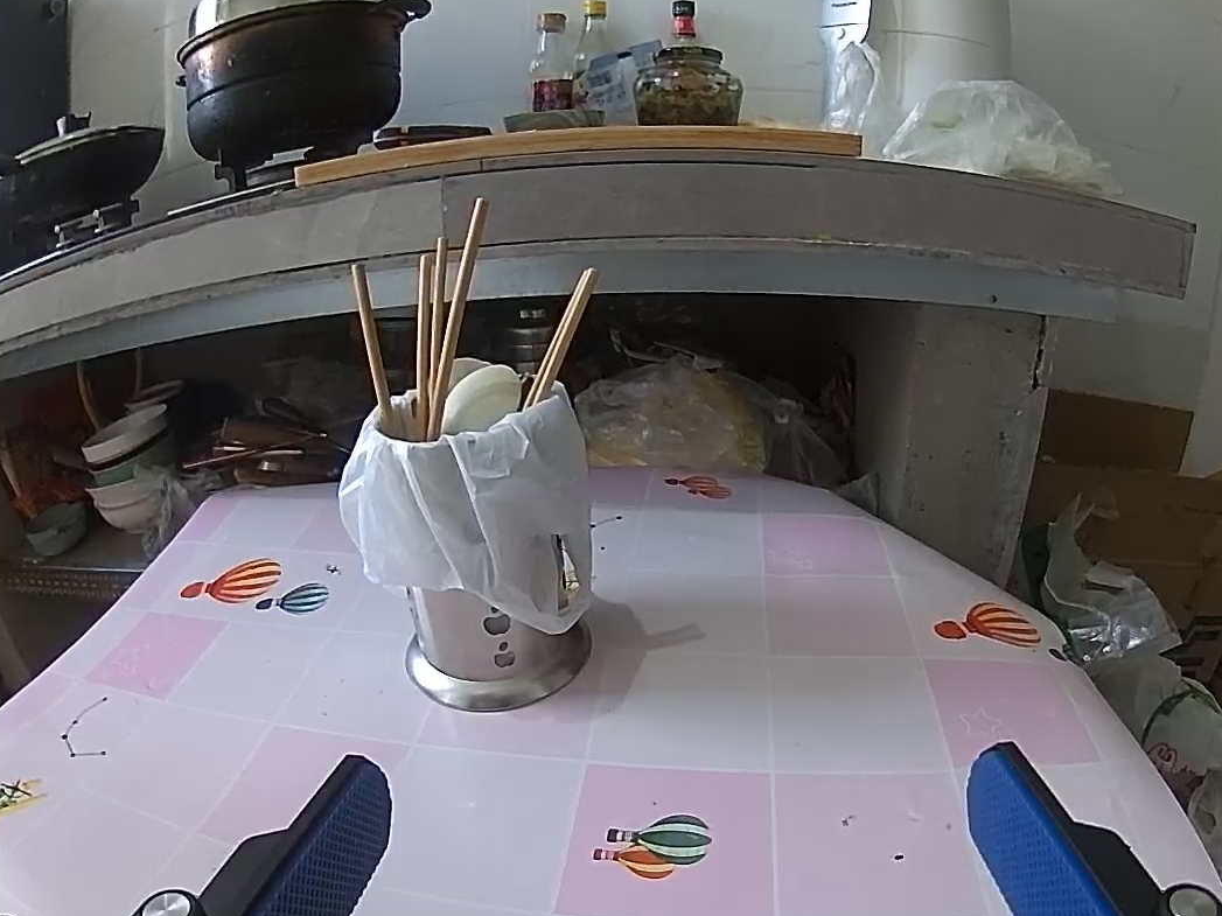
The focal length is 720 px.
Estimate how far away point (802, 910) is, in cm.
29.0
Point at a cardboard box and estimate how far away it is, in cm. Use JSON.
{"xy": [1196, 540], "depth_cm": 83.5}
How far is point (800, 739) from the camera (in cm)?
38.5
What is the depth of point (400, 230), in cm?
47.7
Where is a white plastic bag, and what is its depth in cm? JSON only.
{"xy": [490, 514], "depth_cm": 34.0}
